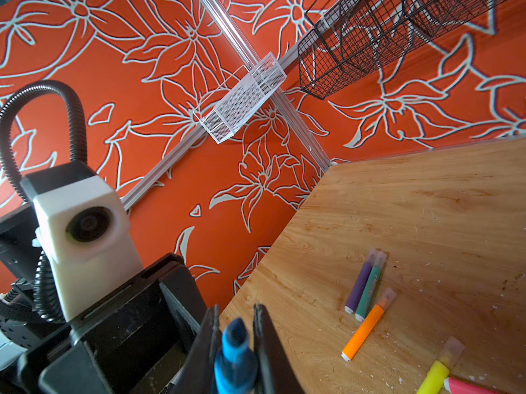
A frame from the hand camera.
Determine the lateral and vertical displacement of the end effector required to align it with the yellow pen at column 453, row 348 in the gripper's frame. No need to be exact.
right: 27cm, down: 20cm
Teleop check: in the wrist view, should I jog up or down to line up with the orange pen at column 368, row 324, and how far? No need to be exact.
down: 26cm
From the wrist camera, does the orange pen at column 368, row 324 show up left or right of the gripper?
right
Can you confirm the purple pen at column 359, row 286 lies to the right of the end effector? Write 1 for yes and 0 for no.
1
distance from camera to the orange pen at column 368, row 324? No need to be exact.
roughly 36cm
How far forward until the jaws are level with the purple pen at column 359, row 286? No need to be exact.
roughly 23cm
